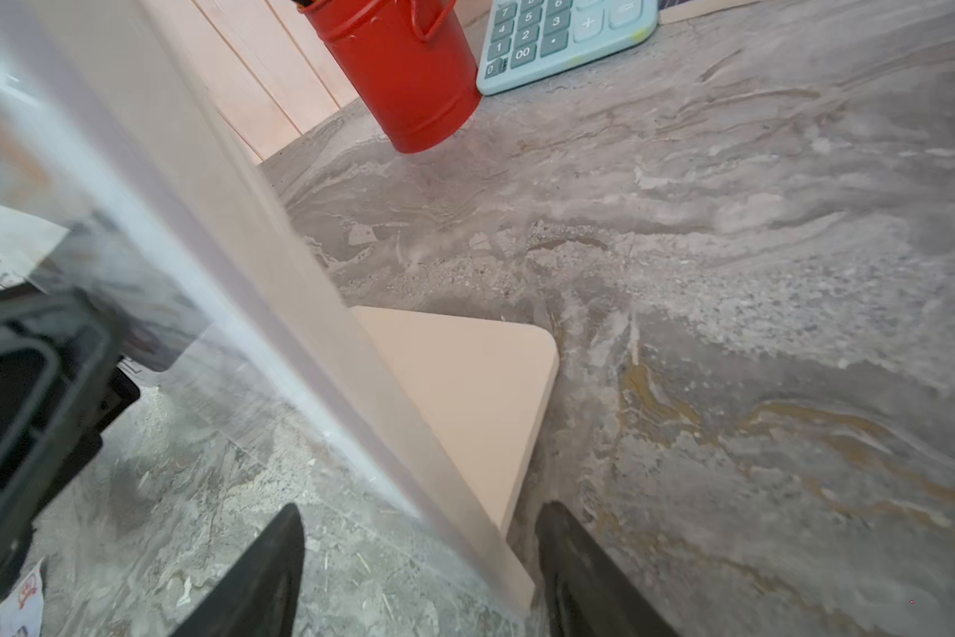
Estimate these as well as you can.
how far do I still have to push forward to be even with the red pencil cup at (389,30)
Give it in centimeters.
Close to 23.3 centimeters.
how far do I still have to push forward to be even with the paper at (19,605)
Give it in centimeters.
Close to 11.0 centimeters.
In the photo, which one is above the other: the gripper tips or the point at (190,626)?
In the photo, the gripper tips are above the point at (190,626).
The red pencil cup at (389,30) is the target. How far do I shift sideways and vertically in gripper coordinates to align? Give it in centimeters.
Go 2.6 centimeters to the left and 13.3 centimeters up.
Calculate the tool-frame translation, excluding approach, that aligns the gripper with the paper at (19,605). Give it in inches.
To line the gripper up with the paper at (19,605) in its own frame, it should move 13.4 inches to the left and 10.1 inches down.
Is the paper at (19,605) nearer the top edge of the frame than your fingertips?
No.
